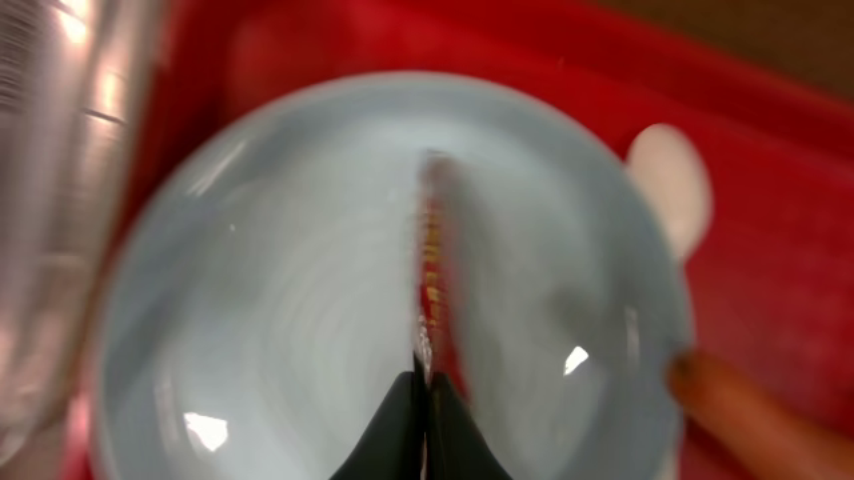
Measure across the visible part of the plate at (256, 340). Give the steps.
Actual size ≈ 17.4 cm
Opposite edges: (115, 276), (679, 276)
Size in pixels = 679 - 115 = 564 px
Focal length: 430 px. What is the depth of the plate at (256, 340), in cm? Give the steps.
Depth = focal length × actual size / size in pixels = 430 × 17.4 / 564 = 13.3 cm
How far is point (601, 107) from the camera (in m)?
0.15
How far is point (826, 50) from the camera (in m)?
0.17
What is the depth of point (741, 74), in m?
0.15
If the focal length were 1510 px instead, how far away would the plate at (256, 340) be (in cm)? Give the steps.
Depth = focal length × actual size / size in pixels = 1510 × 17.4 / 564 = 46.6 cm
